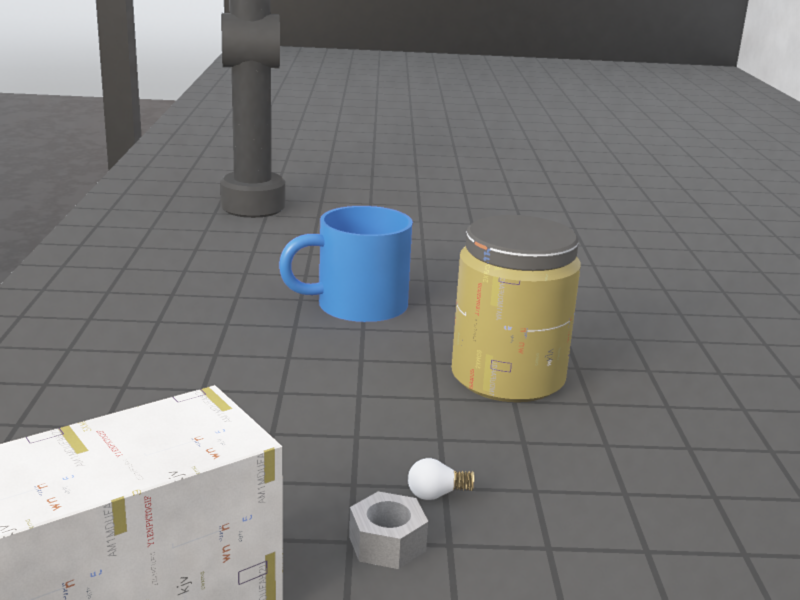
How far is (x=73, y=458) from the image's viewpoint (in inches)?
17.15

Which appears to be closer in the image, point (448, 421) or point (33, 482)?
point (33, 482)

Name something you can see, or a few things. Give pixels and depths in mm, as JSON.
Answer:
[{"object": "mug", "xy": [357, 263], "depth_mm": 795}, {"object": "nut", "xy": [388, 541], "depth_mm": 520}]

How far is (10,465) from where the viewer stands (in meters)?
0.43

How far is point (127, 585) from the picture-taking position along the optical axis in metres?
0.43

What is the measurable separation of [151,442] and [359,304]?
37.4 centimetres

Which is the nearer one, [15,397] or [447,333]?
[15,397]

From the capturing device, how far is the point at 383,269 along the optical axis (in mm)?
801

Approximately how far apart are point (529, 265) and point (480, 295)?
0.04 meters

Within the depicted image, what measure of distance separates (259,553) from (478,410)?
255 mm

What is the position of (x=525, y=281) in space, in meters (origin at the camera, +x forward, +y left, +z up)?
(0.657, -0.085, 0.012)

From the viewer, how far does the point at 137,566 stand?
1.405 ft

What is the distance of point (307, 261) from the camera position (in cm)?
93.6

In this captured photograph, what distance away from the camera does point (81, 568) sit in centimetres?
41.1

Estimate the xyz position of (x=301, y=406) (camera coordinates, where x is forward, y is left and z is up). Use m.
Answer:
(0.682, 0.069, -0.075)

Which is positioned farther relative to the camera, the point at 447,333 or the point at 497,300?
the point at 447,333

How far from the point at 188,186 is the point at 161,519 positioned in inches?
29.95

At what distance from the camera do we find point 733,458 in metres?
0.65
